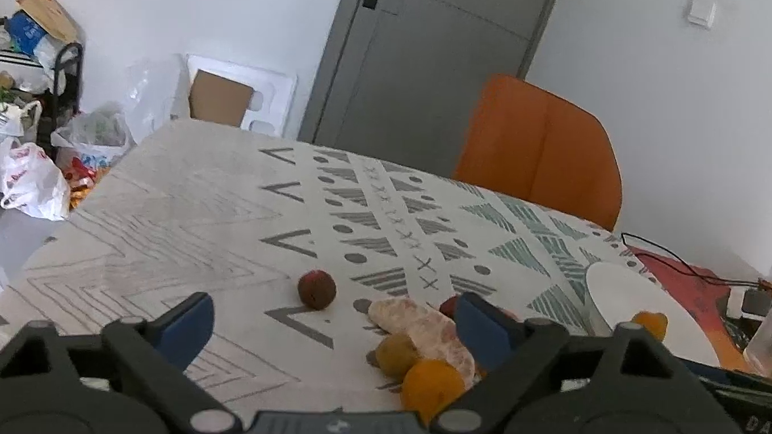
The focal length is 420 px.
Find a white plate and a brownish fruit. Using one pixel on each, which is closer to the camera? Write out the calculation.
White plate: at (617, 291), depth: about 38.9 cm
Brownish fruit: at (317, 289), depth: about 27.0 cm
Comparison: 27.0 < 38.9
Closer: brownish fruit
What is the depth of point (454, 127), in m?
1.816
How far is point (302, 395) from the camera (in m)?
0.212
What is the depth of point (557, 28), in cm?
152.5
